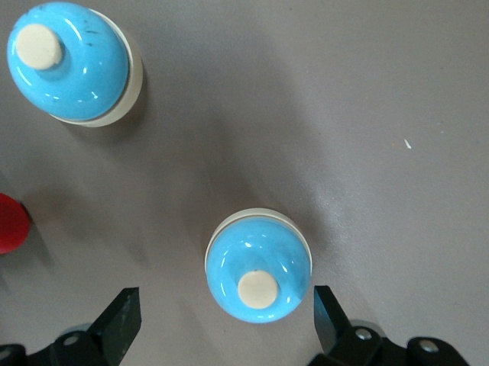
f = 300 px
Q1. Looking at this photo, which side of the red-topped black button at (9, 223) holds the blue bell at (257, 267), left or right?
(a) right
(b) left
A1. a

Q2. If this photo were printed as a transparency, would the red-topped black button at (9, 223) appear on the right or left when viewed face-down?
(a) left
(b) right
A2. b

